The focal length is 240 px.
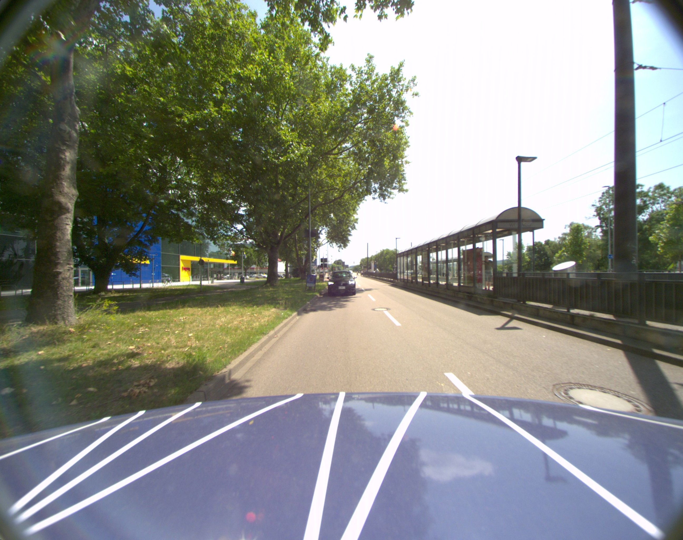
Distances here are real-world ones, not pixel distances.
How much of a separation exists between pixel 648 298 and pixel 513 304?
3.77 m

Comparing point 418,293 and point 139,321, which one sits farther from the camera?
point 418,293

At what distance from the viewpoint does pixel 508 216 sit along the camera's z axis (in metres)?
8.63

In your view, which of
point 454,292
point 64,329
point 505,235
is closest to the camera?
point 64,329

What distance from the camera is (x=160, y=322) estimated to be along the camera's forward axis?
712 centimetres

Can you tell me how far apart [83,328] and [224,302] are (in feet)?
20.2

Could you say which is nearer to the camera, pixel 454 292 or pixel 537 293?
pixel 537 293

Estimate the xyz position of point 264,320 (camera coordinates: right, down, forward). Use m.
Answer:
(-2.44, 1.49, 7.45)

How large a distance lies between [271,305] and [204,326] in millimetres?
4166

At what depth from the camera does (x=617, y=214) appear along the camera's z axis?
16.4 ft

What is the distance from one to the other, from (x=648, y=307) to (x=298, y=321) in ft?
26.6

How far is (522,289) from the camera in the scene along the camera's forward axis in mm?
7224

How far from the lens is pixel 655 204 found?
39.4 meters

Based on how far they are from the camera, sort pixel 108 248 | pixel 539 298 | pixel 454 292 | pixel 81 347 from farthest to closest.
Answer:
pixel 108 248, pixel 454 292, pixel 539 298, pixel 81 347

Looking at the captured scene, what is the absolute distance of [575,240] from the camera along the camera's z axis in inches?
1472

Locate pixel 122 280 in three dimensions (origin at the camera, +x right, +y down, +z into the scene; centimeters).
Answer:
(-3083, 115, 3360)

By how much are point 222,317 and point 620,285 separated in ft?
33.6

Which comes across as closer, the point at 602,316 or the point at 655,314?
the point at 655,314

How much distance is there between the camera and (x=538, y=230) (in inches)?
341

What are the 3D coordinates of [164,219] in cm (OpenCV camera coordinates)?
(-1900, -568, 2561)

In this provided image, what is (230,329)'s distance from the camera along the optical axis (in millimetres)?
6325

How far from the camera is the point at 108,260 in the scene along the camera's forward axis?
800 inches

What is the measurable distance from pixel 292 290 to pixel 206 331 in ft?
40.8
